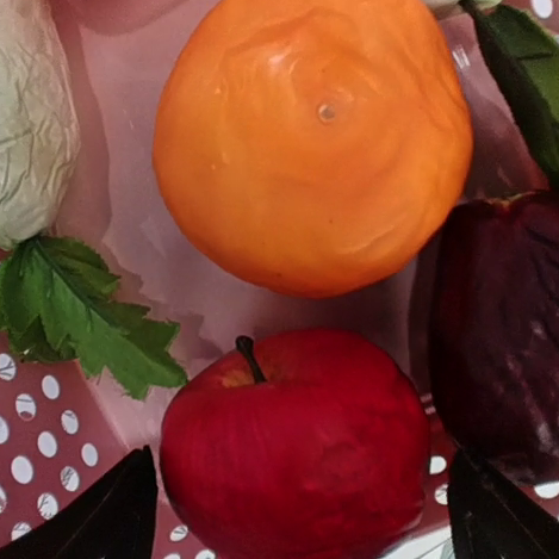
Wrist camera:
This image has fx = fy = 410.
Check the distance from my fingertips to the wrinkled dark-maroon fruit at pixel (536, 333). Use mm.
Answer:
65 millimeters
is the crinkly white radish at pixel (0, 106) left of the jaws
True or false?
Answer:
true
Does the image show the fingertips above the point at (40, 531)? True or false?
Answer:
true
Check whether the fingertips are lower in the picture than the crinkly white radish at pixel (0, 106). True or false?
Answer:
true
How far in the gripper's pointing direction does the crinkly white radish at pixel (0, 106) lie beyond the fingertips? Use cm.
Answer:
3.0 centimeters
